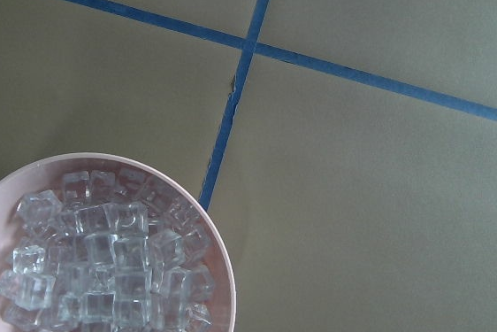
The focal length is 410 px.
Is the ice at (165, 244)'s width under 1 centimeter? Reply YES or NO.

NO.

